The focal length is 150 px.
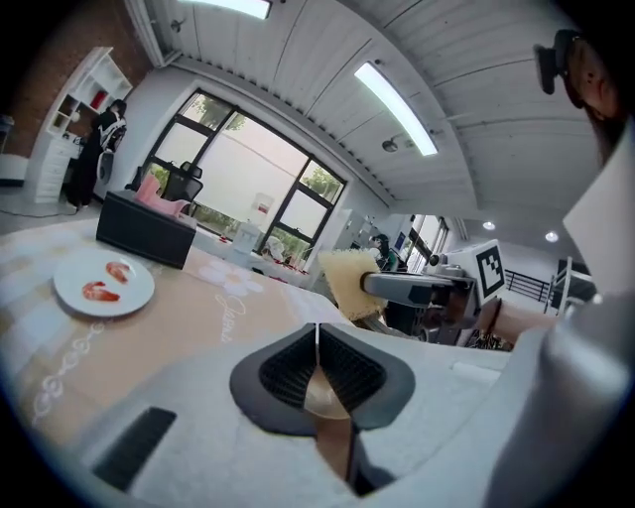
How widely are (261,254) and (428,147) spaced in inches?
118.52

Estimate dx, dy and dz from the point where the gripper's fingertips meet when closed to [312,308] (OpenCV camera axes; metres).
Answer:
(-0.026, 0.138, 0.365)

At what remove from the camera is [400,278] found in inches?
5.74

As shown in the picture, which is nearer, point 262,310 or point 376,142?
point 262,310

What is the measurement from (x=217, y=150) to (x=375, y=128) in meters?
2.664

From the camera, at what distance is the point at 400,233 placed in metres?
3.887

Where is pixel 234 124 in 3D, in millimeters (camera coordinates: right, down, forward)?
(-1527, -2319, 2070)

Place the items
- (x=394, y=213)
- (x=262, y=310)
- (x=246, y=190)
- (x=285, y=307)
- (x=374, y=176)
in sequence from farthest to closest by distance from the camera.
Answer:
(x=394, y=213) > (x=374, y=176) > (x=246, y=190) > (x=285, y=307) > (x=262, y=310)

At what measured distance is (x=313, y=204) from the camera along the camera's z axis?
3.035 metres

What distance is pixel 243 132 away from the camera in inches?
86.20

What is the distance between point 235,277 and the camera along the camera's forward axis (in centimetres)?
39.7

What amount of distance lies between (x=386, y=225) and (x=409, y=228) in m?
1.025

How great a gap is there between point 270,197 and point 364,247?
1.906m

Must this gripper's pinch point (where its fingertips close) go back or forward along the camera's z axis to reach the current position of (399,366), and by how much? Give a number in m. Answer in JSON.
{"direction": "back", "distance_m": 0.048}

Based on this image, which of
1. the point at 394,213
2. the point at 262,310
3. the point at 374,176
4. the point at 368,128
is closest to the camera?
the point at 262,310

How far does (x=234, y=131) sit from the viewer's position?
6.937 feet

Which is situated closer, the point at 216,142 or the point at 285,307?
the point at 285,307

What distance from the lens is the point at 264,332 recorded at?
246mm

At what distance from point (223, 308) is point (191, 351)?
0.122 meters

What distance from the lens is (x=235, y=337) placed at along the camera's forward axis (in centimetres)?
19.6

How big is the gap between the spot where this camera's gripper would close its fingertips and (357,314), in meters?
0.066

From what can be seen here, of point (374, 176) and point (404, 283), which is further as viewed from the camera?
point (374, 176)

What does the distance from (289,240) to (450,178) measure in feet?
10.321

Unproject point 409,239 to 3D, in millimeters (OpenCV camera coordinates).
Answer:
(2737, -313, 4075)

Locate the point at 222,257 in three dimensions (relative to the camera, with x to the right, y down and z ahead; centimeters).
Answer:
(-138.0, 10.8, 197.3)

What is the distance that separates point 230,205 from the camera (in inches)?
95.40

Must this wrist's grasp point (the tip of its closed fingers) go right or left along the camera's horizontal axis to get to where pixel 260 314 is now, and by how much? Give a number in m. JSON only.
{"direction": "left", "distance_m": 0.131}
